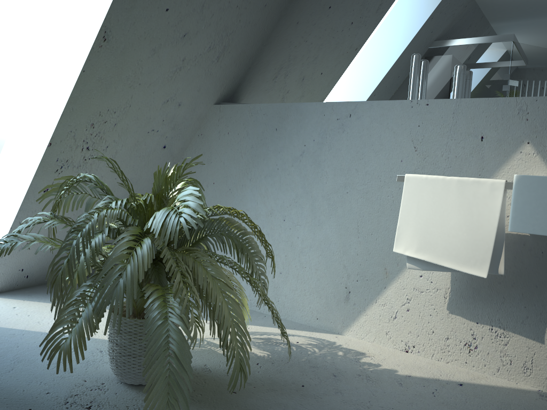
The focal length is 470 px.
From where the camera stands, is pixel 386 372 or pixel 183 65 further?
pixel 183 65

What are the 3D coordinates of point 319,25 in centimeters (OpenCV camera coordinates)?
(26, -101, 266)

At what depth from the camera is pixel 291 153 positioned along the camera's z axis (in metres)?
2.65

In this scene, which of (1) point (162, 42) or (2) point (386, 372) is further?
(1) point (162, 42)

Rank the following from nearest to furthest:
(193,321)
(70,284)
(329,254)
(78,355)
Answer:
1. (78,355)
2. (193,321)
3. (70,284)
4. (329,254)

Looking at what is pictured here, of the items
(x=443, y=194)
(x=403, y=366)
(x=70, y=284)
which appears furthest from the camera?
(x=403, y=366)

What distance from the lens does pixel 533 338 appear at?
6.60ft

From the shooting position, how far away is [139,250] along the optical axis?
4.96 ft

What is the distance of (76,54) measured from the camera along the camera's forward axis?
2191 millimetres

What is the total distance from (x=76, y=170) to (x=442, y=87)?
77.1 inches

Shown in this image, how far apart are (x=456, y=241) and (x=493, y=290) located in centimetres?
33

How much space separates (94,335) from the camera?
229cm

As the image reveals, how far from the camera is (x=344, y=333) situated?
2.51 m

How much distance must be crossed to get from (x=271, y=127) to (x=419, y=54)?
34.8 inches

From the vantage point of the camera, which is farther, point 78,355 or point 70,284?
point 70,284

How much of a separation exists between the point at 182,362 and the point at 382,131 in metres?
1.53

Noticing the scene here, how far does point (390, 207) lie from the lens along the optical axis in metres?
2.34

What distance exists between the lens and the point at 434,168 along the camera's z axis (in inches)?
87.3

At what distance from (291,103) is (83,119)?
110cm

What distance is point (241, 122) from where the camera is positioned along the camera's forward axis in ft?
9.34

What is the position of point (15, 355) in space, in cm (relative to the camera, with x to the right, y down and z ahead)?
(-109, 64, 201)

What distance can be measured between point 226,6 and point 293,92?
0.60 m

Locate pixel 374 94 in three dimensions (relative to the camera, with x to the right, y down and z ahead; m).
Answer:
(0.53, -0.58, 2.50)
